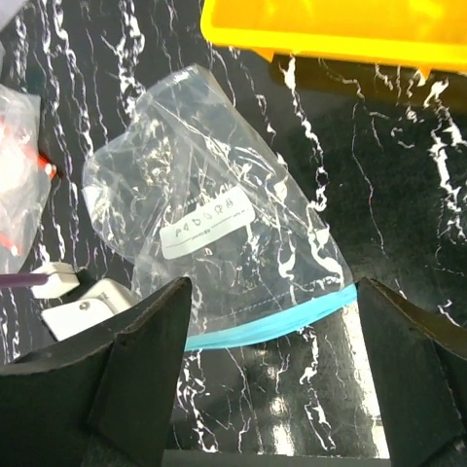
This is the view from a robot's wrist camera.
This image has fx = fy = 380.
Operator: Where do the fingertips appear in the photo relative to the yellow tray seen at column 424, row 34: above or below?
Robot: below
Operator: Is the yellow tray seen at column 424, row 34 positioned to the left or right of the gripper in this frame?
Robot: right
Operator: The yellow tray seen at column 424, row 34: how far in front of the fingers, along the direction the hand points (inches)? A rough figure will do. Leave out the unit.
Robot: 9
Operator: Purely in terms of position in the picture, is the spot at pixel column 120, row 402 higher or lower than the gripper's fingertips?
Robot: lower
